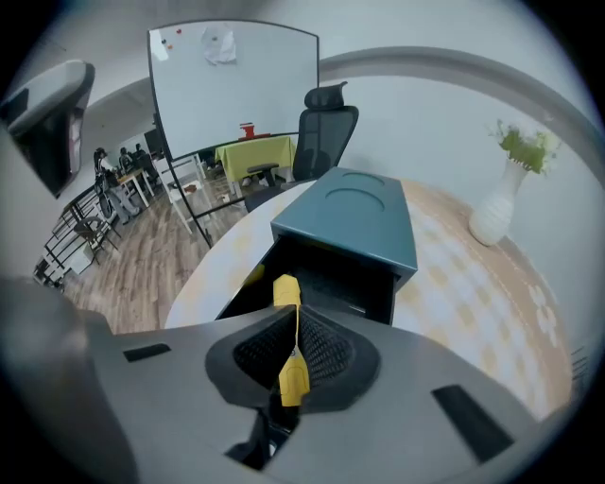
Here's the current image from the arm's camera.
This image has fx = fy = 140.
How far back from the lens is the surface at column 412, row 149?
74.9 cm
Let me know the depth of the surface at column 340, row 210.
16.8 cm
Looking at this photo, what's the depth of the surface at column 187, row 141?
63.9 cm
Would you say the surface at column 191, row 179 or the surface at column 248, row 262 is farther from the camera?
the surface at column 191, row 179
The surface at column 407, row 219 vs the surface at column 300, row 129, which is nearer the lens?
the surface at column 407, row 219
